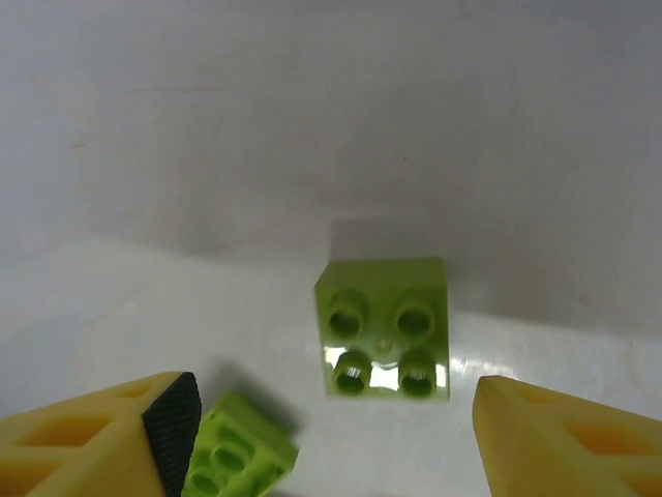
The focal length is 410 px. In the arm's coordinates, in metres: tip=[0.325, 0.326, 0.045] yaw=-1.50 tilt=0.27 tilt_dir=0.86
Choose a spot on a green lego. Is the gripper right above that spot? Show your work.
Green lego: at (383, 310)
Spot straight below the gripper: (340, 375)
Error right in the picture: about 0.009 m
Error up in the picture: about 0.017 m
Picture right, in the arm's axes = (cos(yaw), sin(yaw)) = (cos(-1.50), sin(-1.50)) = (0.071, -0.997)
Picture up, in the arm's axes = (-sin(yaw), cos(yaw)) = (0.997, 0.071)
Move = error right * picture right + error up * picture up = 0.009 * (0.071, -0.997) + 0.017 * (0.997, 0.071) = (0.018, -0.008) m
Target = tip + move = (0.325, 0.326) + (0.018, -0.008) = (0.343, 0.318) m
Length of the move = sqrt(0.018^2 + (-0.008)^2) = 0.01970 m
Lined up (within 0.02 m)? 0.01970 < 0.02, so yes
